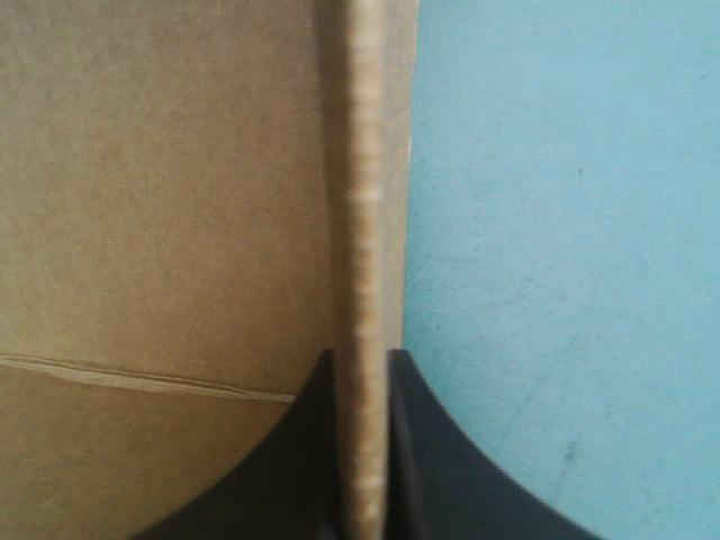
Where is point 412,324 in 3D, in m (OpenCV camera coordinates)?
(0.029, 0.043, 0.297)

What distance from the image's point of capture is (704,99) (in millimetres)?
310

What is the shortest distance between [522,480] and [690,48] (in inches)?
10.00

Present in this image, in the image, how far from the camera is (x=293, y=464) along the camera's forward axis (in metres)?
0.08

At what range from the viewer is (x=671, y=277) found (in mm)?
294

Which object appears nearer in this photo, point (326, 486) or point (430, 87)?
point (326, 486)

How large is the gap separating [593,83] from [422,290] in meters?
0.15

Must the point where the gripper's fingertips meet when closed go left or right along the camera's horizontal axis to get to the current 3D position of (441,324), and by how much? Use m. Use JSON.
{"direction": "right", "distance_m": 0.043}

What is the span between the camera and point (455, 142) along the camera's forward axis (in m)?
0.31

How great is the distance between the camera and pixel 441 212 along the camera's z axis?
307 mm

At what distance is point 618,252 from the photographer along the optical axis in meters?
0.30

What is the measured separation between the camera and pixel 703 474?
277 millimetres

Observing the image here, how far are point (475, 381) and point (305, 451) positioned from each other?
225 mm

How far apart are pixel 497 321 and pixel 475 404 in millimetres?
45

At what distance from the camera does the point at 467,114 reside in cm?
31.6

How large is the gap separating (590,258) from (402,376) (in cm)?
22.3

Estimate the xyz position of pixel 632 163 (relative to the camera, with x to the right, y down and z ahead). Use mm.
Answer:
(149, -44, 306)

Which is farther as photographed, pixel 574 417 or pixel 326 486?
pixel 574 417

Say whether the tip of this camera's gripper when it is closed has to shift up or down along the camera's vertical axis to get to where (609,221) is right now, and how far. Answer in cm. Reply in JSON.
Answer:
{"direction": "up", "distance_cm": 4.4}

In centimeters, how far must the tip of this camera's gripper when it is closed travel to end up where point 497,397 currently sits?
18.6

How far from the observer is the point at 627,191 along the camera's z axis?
303 millimetres

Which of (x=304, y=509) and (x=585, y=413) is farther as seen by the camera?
(x=585, y=413)

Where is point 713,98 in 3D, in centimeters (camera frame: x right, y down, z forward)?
(19.6, -8.0, 31.0)

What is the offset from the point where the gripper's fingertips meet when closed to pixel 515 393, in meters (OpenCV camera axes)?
(0.080, 0.045, 0.165)

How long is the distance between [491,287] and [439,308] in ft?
0.10
